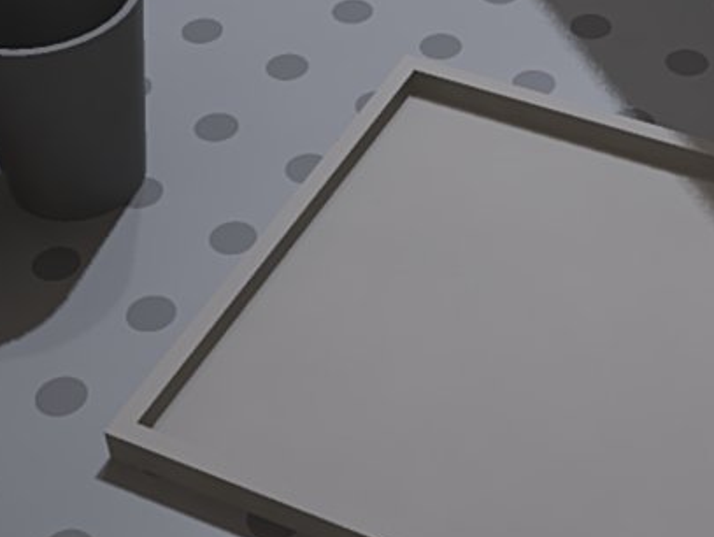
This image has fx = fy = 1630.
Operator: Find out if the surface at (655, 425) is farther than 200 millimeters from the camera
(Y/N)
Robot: Y.
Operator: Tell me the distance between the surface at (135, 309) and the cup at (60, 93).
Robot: About 80 millimeters.
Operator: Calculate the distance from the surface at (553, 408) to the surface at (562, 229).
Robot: About 85 millimeters.
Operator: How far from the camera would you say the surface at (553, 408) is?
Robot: About 534 millimeters.
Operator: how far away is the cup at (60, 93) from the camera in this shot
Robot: About 562 millimeters.
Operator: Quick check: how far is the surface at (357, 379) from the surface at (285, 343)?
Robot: About 30 millimeters.
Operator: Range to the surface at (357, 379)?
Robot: About 547 millimeters.
